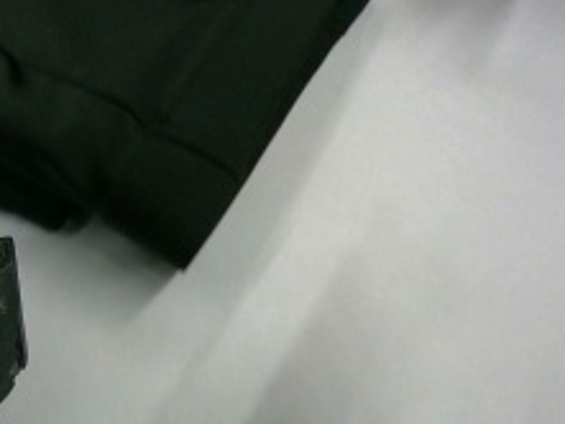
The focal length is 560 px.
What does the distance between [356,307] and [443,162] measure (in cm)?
7.1

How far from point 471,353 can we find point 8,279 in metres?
0.137

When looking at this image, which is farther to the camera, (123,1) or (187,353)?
(123,1)

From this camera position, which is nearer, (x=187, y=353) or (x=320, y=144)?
(x=187, y=353)

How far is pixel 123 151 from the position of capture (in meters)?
0.145

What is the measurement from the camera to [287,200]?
0.185 m

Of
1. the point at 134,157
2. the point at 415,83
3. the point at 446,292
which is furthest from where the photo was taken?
the point at 415,83

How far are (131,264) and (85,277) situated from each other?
0.014 m

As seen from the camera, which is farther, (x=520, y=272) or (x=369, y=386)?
(x=520, y=272)

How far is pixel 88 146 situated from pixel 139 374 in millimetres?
62

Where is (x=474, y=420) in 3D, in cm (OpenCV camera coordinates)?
(5.5, 6.0, 16.0)

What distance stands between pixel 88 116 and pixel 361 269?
94mm

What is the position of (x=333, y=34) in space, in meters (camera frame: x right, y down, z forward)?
(0.020, -0.071, 0.229)

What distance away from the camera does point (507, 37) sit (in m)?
0.256

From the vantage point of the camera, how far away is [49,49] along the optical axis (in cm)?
17.5

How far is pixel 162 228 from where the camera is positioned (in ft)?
0.479

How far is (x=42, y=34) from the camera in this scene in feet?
0.582

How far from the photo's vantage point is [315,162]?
19.5 cm

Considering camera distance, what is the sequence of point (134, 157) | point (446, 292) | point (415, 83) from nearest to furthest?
1. point (134, 157)
2. point (446, 292)
3. point (415, 83)

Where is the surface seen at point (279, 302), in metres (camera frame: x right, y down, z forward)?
(-0.001, 0.027, 0.165)

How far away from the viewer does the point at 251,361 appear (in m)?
0.154

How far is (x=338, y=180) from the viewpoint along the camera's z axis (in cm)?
19.4

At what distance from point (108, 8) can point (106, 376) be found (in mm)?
124
